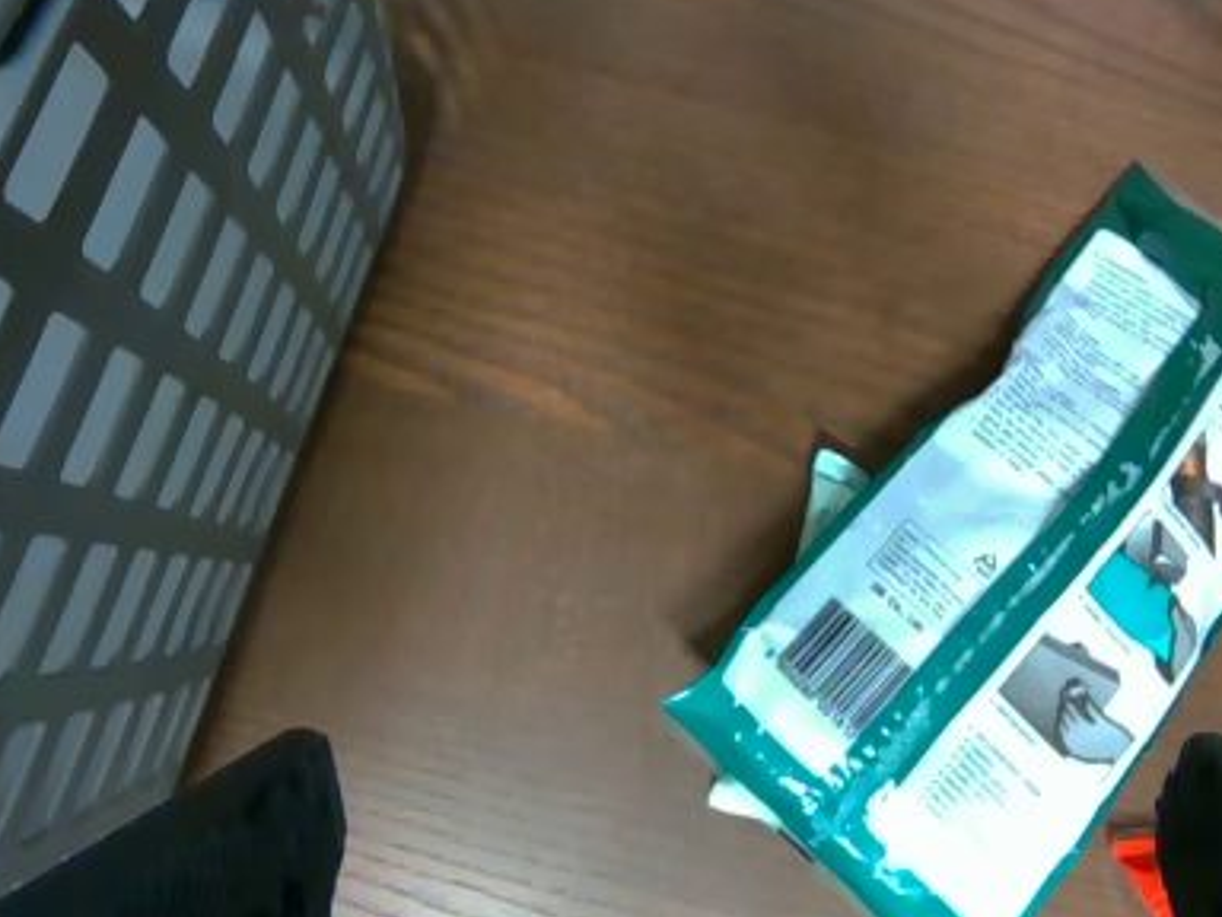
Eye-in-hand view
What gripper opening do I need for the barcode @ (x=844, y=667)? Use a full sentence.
The physical width of the barcode @ (x=844, y=667) comes out to 1.4 inches.
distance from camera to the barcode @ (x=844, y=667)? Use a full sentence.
The distance between the camera and the barcode @ (x=844, y=667) comes out to 13.3 inches.
